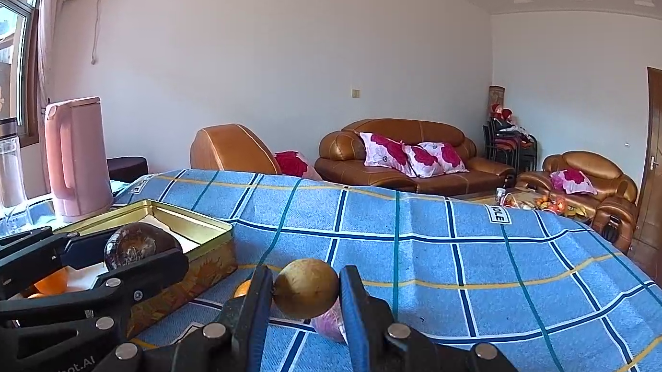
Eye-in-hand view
Measure how far the yellow-green fruit at (x=306, y=288) and the pink jug at (x=77, y=163) are from each other.
1: 51.3 centimeters 2: 31.8 centimeters

1

Does the yellow-green fruit at (x=306, y=288) fit in 1 centimeter of space side to side?
1: No 2: Yes

1

I need to know which is nearer the camera, the pink jug at (x=77, y=163) or the yellow-green fruit at (x=306, y=288).
1: the pink jug 2: the yellow-green fruit

2

